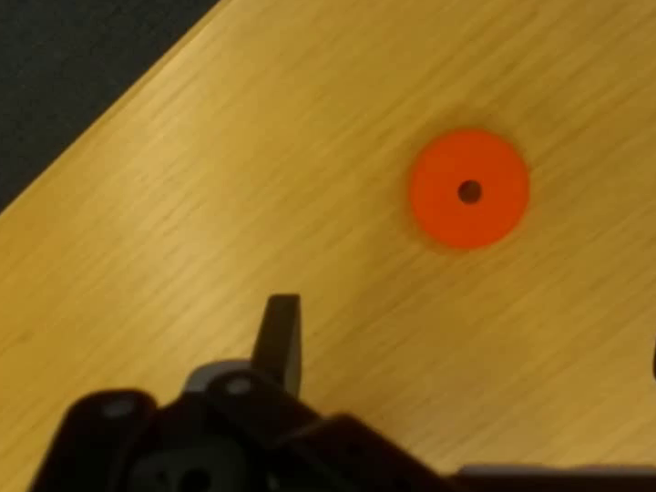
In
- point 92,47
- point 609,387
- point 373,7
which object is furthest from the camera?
point 92,47

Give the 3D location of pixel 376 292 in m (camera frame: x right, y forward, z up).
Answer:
(0.017, 0.225, -0.015)

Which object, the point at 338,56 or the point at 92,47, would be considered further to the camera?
the point at 92,47

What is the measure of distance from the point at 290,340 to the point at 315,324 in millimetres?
96

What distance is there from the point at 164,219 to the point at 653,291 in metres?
0.163

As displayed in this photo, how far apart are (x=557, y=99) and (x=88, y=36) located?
3.914 ft

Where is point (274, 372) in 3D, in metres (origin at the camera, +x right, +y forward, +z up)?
(-0.010, 0.125, -0.023)

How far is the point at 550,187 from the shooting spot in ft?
0.690

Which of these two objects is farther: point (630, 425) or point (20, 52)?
point (20, 52)

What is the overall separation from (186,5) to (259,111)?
1081mm

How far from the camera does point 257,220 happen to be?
22.2cm

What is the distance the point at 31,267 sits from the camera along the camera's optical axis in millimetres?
233

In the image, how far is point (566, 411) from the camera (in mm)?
230

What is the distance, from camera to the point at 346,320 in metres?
0.228

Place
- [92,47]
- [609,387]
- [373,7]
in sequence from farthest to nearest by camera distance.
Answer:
[92,47]
[609,387]
[373,7]

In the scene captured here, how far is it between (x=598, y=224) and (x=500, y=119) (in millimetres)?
47

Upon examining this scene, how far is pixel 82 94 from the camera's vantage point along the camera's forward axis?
1.256 m

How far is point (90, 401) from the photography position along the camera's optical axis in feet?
0.360

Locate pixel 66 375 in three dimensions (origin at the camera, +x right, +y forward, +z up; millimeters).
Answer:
(-93, 242, -46)

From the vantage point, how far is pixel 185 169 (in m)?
0.219

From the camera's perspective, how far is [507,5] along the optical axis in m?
0.198

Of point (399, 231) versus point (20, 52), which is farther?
point (20, 52)
